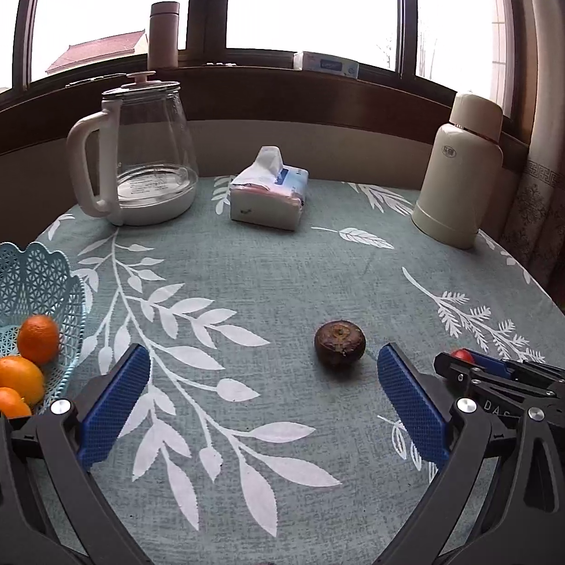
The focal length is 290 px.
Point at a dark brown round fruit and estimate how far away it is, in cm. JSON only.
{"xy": [339, 343], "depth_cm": 19.9}
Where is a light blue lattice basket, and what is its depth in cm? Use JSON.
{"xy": [19, 278], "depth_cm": 19.8}
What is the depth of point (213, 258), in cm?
30.0
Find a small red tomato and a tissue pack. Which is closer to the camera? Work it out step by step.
Small red tomato: pixel (460, 353), depth ≈ 18.4 cm
Tissue pack: pixel (268, 192), depth ≈ 35.2 cm
Compare the depths: 18.4 < 35.2
Answer: small red tomato
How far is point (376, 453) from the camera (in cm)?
14.8
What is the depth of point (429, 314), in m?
0.253
